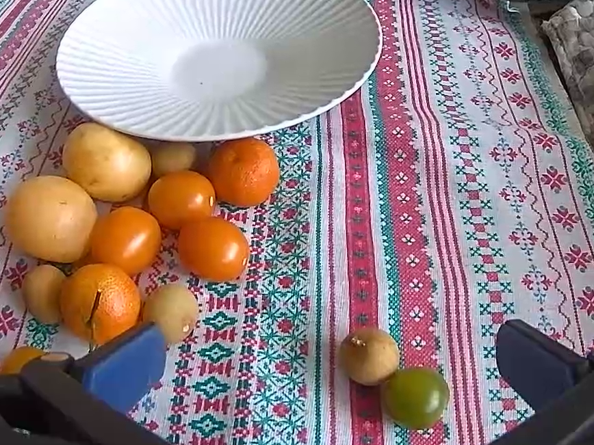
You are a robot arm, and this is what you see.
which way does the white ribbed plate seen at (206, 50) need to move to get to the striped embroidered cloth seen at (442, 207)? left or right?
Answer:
Right.
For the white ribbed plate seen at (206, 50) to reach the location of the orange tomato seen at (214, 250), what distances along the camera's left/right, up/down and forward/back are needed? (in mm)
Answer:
36 millimeters to the right / 135 millimeters down / 117 millimeters back.
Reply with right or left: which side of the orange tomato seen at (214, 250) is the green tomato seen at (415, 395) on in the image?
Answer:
Right.
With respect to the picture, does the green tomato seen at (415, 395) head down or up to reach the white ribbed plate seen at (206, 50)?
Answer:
Up.
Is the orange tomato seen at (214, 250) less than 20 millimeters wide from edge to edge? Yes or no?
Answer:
No.
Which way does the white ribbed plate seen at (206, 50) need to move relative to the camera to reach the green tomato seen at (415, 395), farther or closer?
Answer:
Closer.
